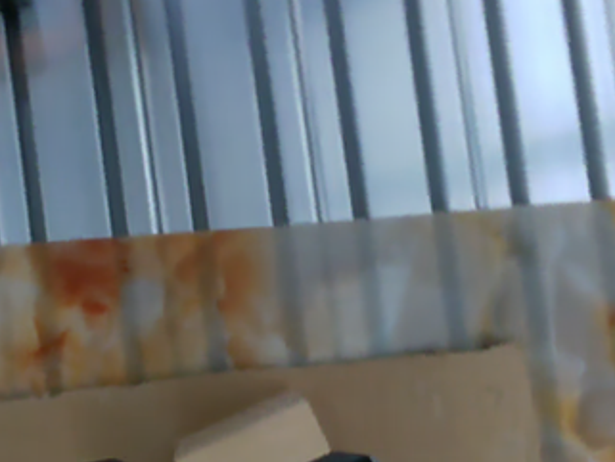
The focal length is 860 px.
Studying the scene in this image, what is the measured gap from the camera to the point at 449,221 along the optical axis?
441 millimetres

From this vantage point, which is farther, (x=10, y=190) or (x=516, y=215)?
(x=516, y=215)

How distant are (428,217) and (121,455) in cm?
19.0

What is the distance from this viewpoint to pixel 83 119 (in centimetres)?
42.2

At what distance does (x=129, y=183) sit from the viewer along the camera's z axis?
0.423 metres

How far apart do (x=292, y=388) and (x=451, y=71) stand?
178 millimetres

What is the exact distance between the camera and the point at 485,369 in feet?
1.420

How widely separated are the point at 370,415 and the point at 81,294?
0.501ft

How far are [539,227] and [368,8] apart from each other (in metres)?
0.139

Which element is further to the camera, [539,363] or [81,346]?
[539,363]

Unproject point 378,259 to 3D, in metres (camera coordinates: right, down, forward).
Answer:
(0.035, 0.014, 0.434)

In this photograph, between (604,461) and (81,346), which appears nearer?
(81,346)

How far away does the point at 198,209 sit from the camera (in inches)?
16.77

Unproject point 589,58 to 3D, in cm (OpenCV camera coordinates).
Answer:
(14.2, -8.7, 45.7)

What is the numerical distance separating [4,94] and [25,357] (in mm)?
130

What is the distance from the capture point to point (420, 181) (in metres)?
0.442

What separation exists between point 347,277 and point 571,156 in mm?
130

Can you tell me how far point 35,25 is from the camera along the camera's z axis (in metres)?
0.423

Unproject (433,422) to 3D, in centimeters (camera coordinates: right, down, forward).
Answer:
(6.1, 9.3, 42.7)

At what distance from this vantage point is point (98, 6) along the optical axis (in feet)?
1.402

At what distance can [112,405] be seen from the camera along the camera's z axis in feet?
1.336
